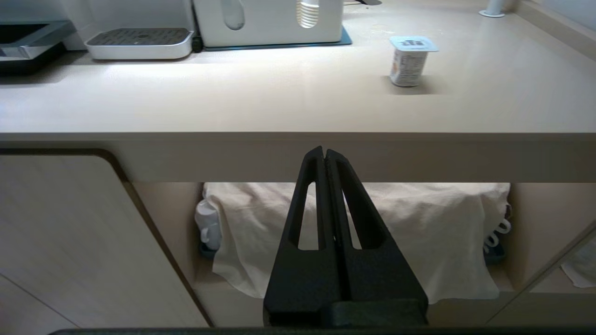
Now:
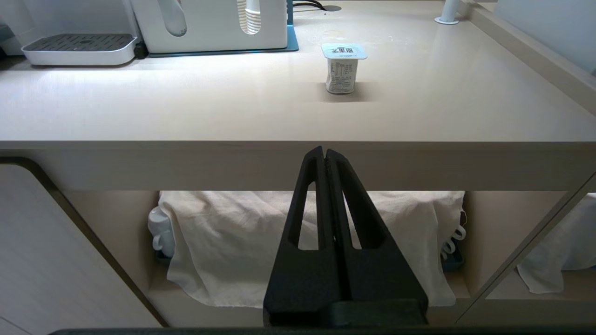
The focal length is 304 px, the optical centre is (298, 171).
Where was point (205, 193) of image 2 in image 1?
[251, 186]
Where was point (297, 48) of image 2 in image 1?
[350, 42]
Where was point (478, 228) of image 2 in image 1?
[524, 222]
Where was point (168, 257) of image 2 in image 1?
[213, 250]
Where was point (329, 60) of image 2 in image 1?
[400, 53]
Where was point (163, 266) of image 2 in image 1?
[207, 259]
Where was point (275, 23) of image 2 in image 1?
[332, 16]
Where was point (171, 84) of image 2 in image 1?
[235, 77]
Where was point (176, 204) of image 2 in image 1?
[223, 197]
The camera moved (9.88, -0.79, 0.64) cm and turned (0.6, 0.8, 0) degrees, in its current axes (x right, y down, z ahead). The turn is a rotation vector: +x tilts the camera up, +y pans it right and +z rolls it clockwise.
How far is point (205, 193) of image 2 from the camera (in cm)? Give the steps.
Match in image 1: (251, 186)
Lens distortion: small
Without the rotation = (251, 186) rotated by (-0.6, -0.8, 0) degrees = (247, 189)
Disparity in x = 247 − 205 = 42 px
Pixels from centre = 247 − 298 = -51 px
Depth = (focal length × move right − pixels from centre × move ahead) / disparity = (304 × 9.88 − (-51) × 0.64) / 42 = (3003.52 − (-32.64)) / 42 = 3036.16 / 42 = 72.3 cm
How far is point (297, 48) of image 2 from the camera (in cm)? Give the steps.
Match in image 1: (350, 42)
Lens distortion: small
Without the rotation = (350, 42) rotated by (-0.6, -0.8, 0) degrees = (345, 46)
Disparity in x = 345 − 297 = 48 px
Pixels from centre = 345 − 298 = 47 px
Depth = (focal length × move right − pixels from centre × move ahead) / disparity = (304 × 9.88 − 47 × 0.64) / 48 = (3003.52 − 30.08) / 48 = 2973.44 / 48 = 61.9 cm
